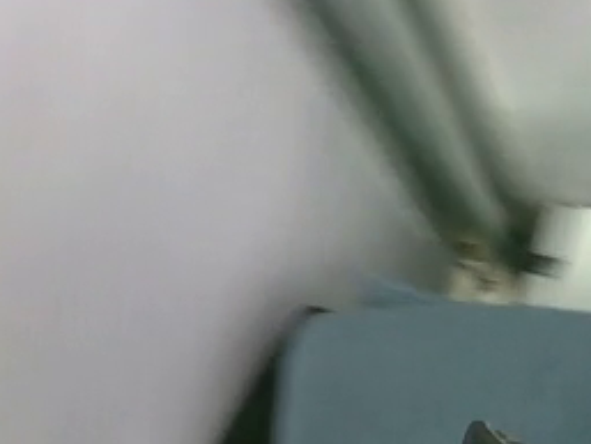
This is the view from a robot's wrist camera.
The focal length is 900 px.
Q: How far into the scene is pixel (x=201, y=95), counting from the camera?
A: 223 millimetres
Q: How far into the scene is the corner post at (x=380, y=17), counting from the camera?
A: 246 millimetres
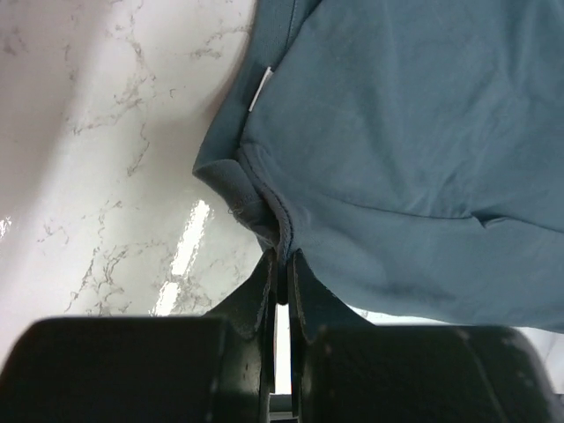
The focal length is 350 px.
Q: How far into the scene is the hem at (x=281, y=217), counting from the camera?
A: 146 millimetres
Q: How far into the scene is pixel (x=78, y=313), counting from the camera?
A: 192 millimetres
